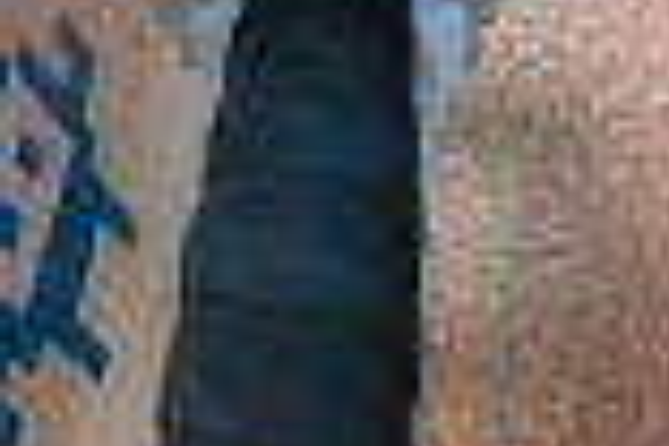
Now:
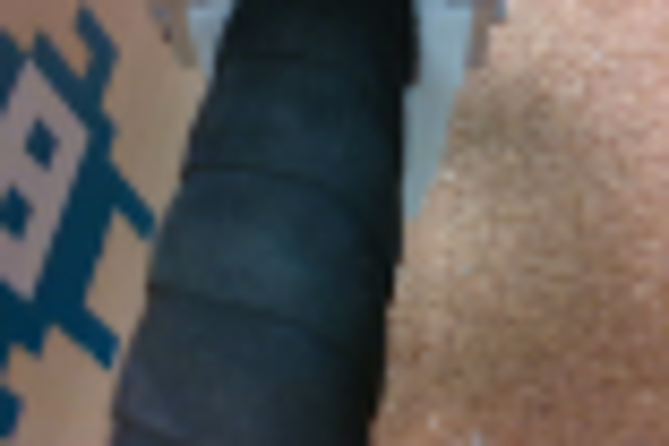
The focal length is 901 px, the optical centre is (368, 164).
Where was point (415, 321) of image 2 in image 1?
out of view
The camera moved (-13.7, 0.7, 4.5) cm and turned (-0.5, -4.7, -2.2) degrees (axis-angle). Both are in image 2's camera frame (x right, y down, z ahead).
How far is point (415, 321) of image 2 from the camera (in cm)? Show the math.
Match in image 1: out of view, so can't triangulate
Estimated depth: about 26.6 cm
